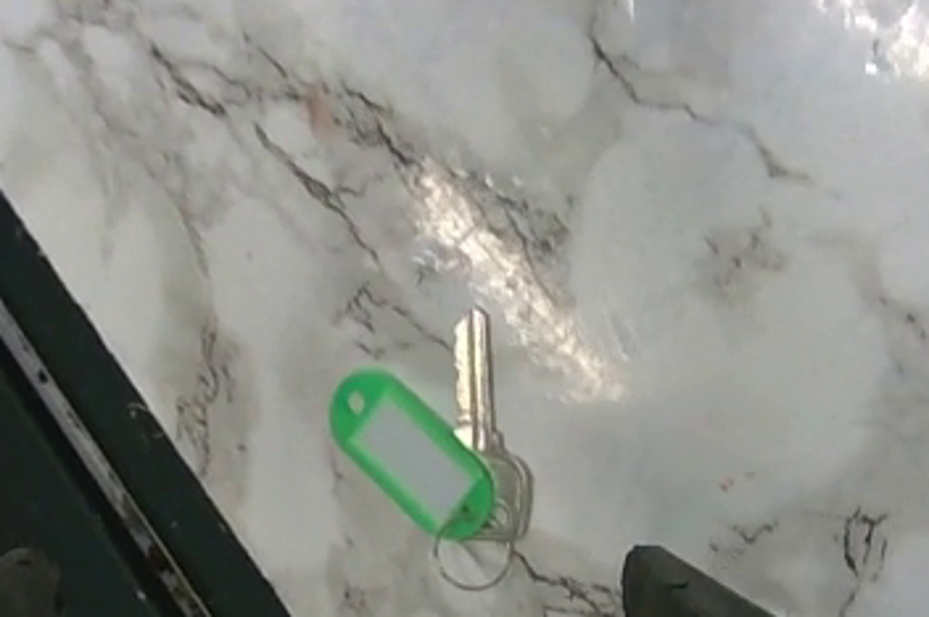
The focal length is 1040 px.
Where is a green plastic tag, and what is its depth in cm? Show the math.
Pixel: (384, 428)
Edge pixels: (341, 383), (485, 527)
Span in the image = √((485 - 341)² + (527 - 383)²) = 204 px
Actual span ≈ 4.9 cm
Depth = focal length · actual span / span in the image = 1040 · 4.9 / 204 = 25.0 cm
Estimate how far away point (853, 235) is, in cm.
19.6
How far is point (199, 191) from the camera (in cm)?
26.9
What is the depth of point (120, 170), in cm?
28.2
